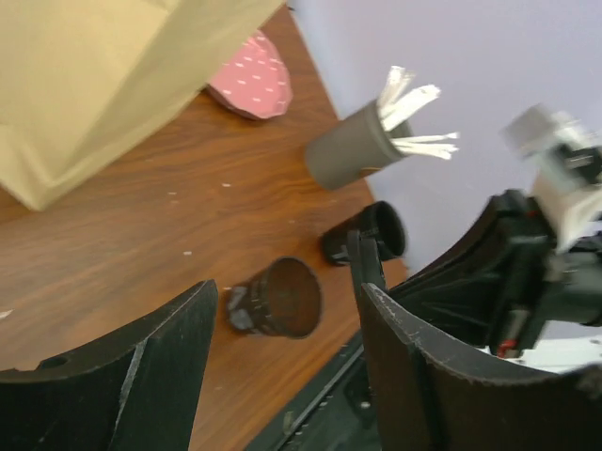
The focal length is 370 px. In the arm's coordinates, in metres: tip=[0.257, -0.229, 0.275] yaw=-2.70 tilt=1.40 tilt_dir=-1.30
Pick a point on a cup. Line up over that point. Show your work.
Cup: pixel (278, 301)
Going straight down, the gripper lands at: (81, 358)
Gap right in the image ≈ 0.187 m
Gap up in the image ≈ 0.083 m
Image right, in the arm's axes = (cos(yaw), sin(yaw)) = (cos(-2.70), sin(-2.70)) = (-0.904, -0.427)
Image up, in the arm's axes = (-sin(yaw), cos(yaw)) = (0.427, -0.904)
Move = gap right * image right + gap up * image up = 0.187 * (-0.904, -0.427) + 0.083 * (0.427, -0.904) = (-0.134, -0.155) m
New position = tip + move = (0.257, -0.229) + (-0.134, -0.155) = (0.123, -0.384) m
Distance to move = sqrt((-0.134)^2 + (-0.155)^2) = 0.205 m
Already lined up (within 0.02 m)? 0.205 >= 0.02, so no
